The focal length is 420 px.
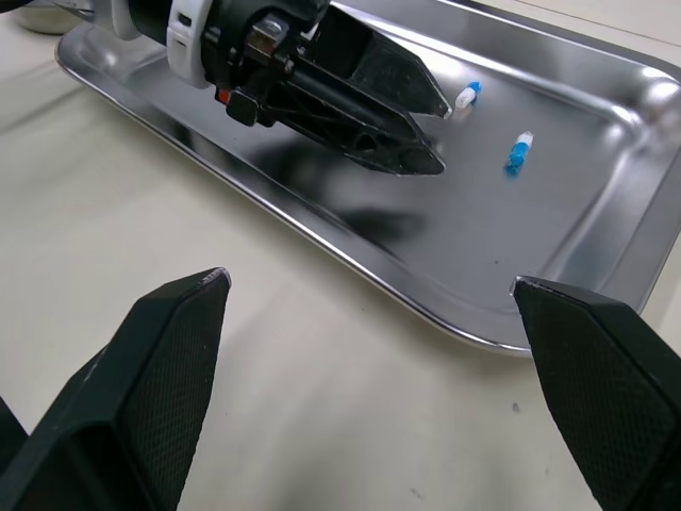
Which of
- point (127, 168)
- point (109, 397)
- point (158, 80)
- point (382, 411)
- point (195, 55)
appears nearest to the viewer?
point (109, 397)

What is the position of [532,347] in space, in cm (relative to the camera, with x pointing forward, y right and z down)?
(9.5, 4.3, 2.0)

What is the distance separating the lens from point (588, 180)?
0.205 meters

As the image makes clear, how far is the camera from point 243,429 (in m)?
0.129

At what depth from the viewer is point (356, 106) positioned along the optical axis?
16.3 cm

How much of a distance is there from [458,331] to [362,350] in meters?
0.035

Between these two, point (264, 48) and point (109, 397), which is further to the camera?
point (264, 48)

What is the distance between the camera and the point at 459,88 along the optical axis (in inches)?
9.88

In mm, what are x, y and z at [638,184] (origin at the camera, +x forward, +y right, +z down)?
(186, 133, -33)

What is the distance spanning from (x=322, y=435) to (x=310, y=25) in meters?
0.149

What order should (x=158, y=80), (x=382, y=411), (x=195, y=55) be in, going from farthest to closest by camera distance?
(x=158, y=80) > (x=195, y=55) > (x=382, y=411)

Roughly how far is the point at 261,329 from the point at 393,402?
0.172 feet

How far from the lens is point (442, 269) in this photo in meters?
0.167

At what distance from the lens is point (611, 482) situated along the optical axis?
6.7 centimetres

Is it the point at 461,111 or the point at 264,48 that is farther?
the point at 461,111

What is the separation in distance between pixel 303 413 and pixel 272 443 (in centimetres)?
1.3

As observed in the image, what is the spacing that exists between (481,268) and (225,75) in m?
0.129

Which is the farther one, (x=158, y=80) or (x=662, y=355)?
(x=158, y=80)

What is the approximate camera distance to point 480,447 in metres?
0.126

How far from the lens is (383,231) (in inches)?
7.05

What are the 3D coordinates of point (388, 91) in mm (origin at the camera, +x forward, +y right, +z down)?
(208, 23, -84)

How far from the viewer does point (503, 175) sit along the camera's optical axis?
20.6 centimetres

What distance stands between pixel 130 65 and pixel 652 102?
301 mm
